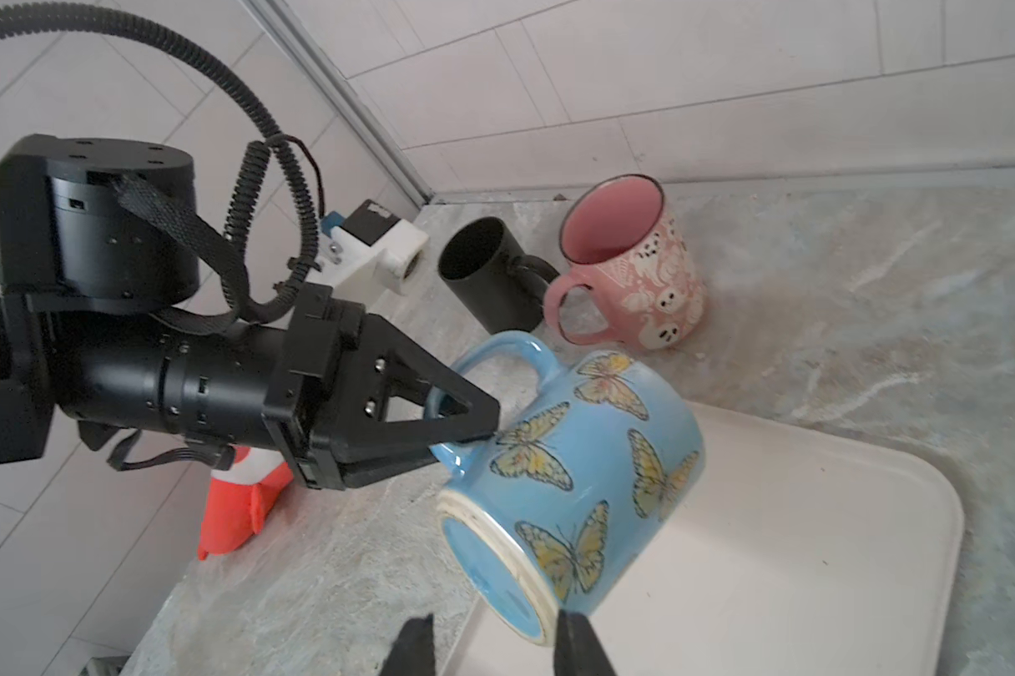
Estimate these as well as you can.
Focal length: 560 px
If a robot cleared objects in order of distance from the camera, nearest first, would the blue mug at pixel 557,495 be cleared before the pink ghost mug at pixel 641,241?

yes

If the pink ghost mug at pixel 641,241 slid steadily leftward across the picture while the teal handle stayed put, would their side-to-side gap shrink at first?

yes

Suppose a straight sweep across the picture passes the teal handle and then the pink ghost mug at pixel 641,241. Does it end on the right or left side?

right

Would the camera flash's light be weaker by the time it reached the black mug at pixel 497,279 than at the teal handle?

yes

Viewing this photo on a small screen that starts at the top and scrolls down, which of the blue mug at pixel 557,495 or the pink ghost mug at pixel 641,241 comes into view first?

the pink ghost mug

Suppose you tipped the photo onto its side so its top edge faced right. Which of the teal handle or the black mug at pixel 497,279 would sit nearer the right edge?

the black mug

